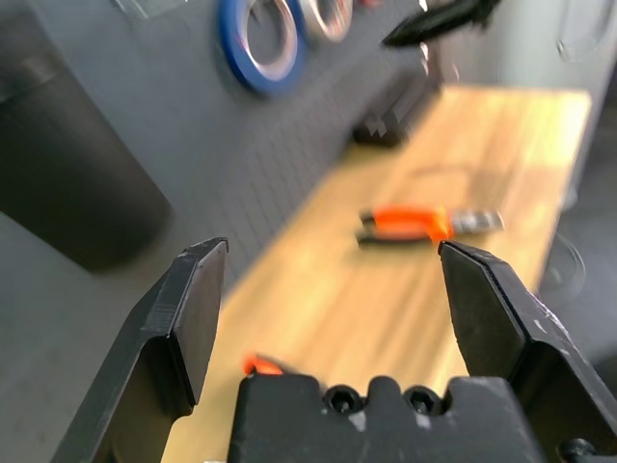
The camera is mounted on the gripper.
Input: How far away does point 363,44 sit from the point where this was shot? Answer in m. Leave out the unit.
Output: 0.552
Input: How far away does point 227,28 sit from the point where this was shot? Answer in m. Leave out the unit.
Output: 0.340
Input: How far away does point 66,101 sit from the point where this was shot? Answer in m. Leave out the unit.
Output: 0.165
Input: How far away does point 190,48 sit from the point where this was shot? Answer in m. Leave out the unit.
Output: 0.325
